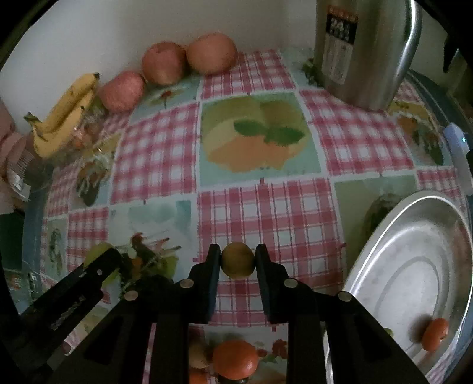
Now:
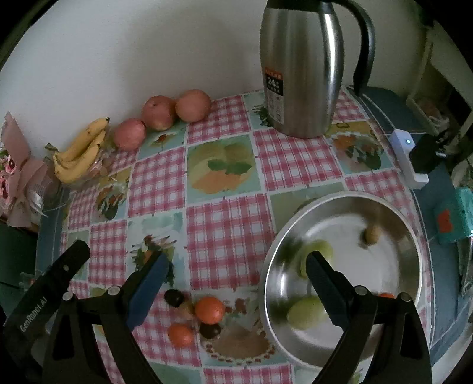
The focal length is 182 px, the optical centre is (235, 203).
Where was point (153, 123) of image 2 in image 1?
[154, 74]
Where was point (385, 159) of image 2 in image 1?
[445, 154]
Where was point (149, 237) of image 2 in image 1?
[139, 236]
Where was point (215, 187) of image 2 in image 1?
[248, 161]
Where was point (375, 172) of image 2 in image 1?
[439, 168]
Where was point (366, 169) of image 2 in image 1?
[432, 163]
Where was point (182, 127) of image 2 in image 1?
[194, 80]
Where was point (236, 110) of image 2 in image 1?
[270, 63]
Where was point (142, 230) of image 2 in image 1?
[128, 225]
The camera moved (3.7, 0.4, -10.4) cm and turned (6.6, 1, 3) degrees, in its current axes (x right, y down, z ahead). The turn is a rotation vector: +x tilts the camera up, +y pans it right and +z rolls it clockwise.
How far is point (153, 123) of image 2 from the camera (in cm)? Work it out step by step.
Same point in image 1: (154, 74)
Lens distortion: too large to triangulate
Depth ≈ 32.4 cm
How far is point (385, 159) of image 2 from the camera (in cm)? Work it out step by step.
Same point in image 1: (445, 154)
Lens distortion: too large to triangulate
Depth ≈ 23.2 cm
